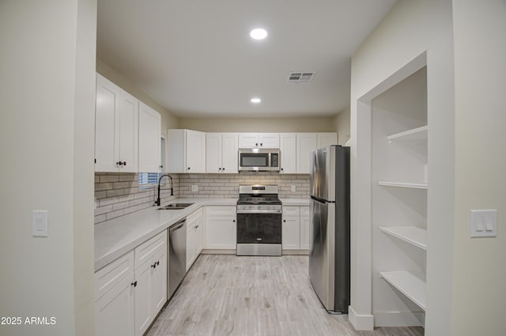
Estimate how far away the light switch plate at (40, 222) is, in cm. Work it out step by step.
Edges: (40, 210), (39, 237)
Real size ≈ 12.7 cm
Apparent size = √((40 − 39)² + (237 − 210)²) = 27 px
Focal length ≈ 230 px
Distance from the camera = focal length × real size / apparent size = 230 × 12.7 / 27 = 108.2 cm
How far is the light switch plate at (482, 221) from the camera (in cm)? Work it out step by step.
Edges: (483, 209), (483, 237)
Real size ≈ 12.5 cm
Apparent size = 237 − 209 = 28 px
Distance from the camera = focal length × real size / apparent size = 230 × 12.5 / 28 = 102.7 cm
